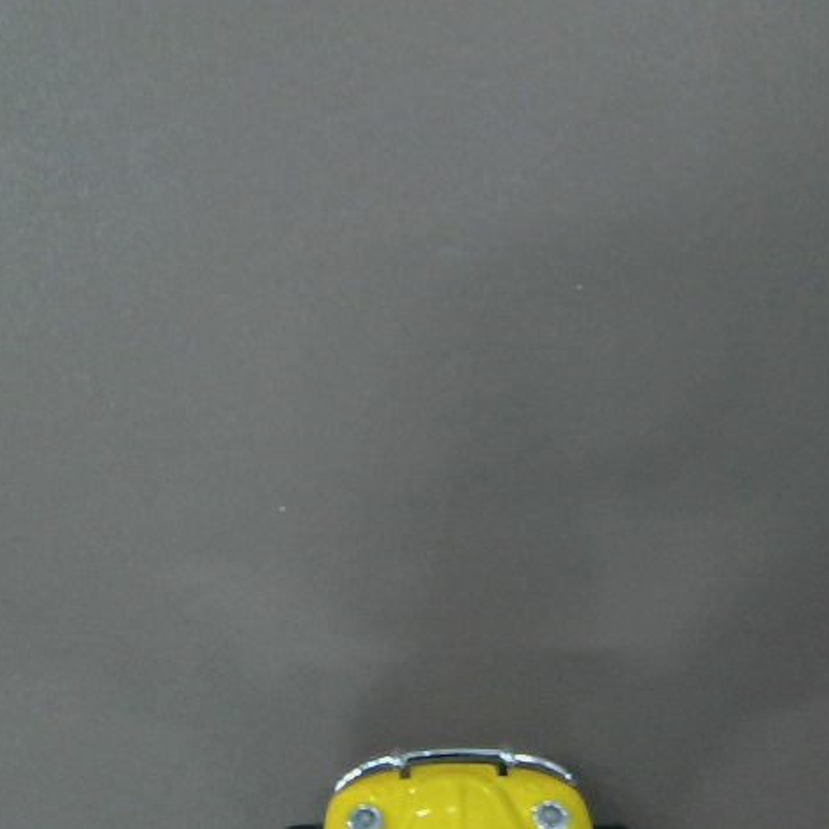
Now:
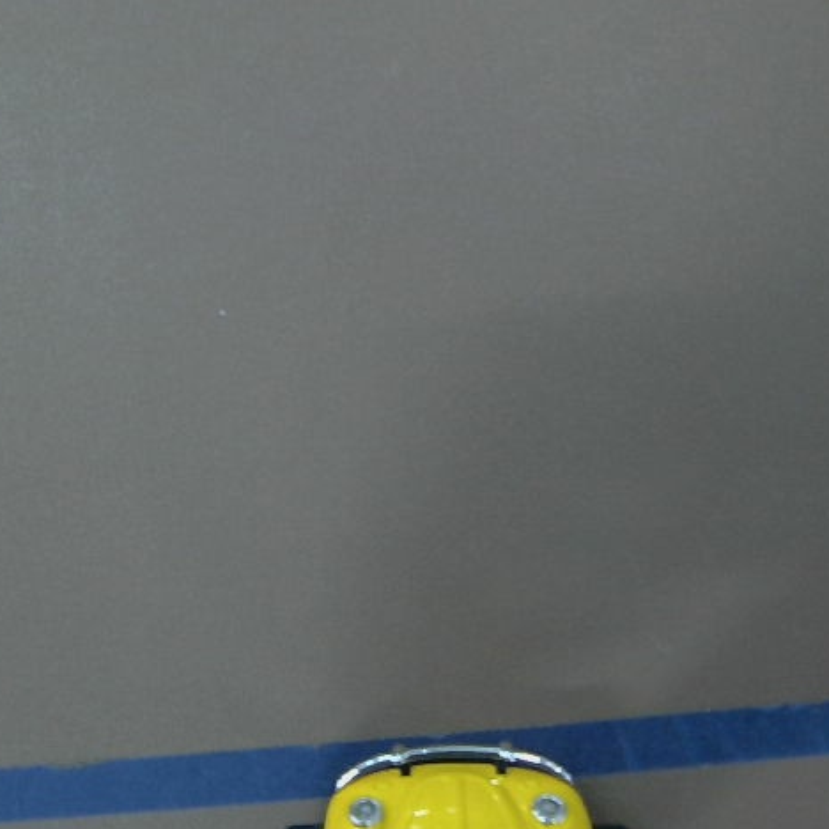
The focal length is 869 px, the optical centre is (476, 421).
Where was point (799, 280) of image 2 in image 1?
out of view
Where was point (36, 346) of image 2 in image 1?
[95, 543]
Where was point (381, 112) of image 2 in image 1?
[441, 302]
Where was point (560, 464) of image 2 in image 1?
[626, 671]
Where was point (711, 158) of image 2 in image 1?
[784, 352]
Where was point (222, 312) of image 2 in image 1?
[281, 512]
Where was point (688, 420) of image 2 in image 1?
[757, 627]
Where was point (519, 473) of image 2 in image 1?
[585, 680]
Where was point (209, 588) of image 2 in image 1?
[276, 791]
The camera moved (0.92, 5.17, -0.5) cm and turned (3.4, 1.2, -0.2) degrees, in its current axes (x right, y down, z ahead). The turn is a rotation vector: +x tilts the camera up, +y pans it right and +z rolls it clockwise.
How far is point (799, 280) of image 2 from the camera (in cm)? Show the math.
Match in image 1: out of view, so can't triangulate
Estimated depth ≈ 17.7 cm
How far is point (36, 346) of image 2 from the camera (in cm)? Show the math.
Match in image 1: (95, 543)
Lens distortion: small
Corrected for the turn = (95, 543) rotated by (-3.4, -1.2, 0.2) degrees = (69, 596)
Parallax in y = 596 - 346 = 250 px
Pixels from centre = 596 - 421 = 175 px
Depth = (focal length × move down - pixels from centre × move ahead) / parallax = (869 × 5.17 - 175 × (-0.5)) / 250 = (4492.73 - (-87.5)) / 250 = 4580.23 / 250 = 18.3 cm
